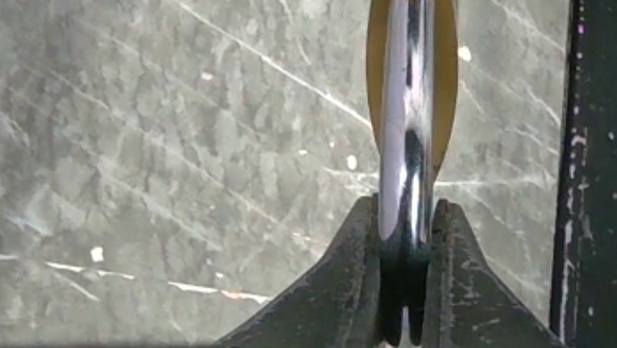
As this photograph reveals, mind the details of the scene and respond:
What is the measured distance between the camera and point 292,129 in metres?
0.45

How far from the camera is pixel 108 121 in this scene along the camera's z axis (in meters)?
0.43

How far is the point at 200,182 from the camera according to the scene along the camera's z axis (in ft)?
1.41

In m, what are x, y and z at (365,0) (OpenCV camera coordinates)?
(0.036, -0.109, 0.477)

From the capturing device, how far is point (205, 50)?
0.45 m

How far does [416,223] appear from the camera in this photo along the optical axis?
115 mm

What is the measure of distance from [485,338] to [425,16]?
0.06m

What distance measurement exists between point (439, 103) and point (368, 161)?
325 millimetres

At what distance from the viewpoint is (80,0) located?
443 millimetres

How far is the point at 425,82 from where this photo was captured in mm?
120

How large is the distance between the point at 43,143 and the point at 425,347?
372mm

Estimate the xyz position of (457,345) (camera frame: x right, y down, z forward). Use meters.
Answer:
(0.016, 0.018, 0.079)

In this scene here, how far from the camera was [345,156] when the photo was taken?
44.9 cm

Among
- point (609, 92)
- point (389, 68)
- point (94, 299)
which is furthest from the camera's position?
point (609, 92)

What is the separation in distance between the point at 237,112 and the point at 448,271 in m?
0.35

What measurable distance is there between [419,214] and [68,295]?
32.3 centimetres

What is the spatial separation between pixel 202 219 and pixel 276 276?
0.05m

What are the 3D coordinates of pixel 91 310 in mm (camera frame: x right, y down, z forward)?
(-104, 66, 406)

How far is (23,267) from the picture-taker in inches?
15.98

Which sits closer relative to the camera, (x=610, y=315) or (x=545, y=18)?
(x=610, y=315)

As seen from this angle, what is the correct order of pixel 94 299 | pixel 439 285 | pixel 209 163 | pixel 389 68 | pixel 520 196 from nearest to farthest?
pixel 439 285
pixel 389 68
pixel 94 299
pixel 209 163
pixel 520 196

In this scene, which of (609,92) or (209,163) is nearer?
(209,163)
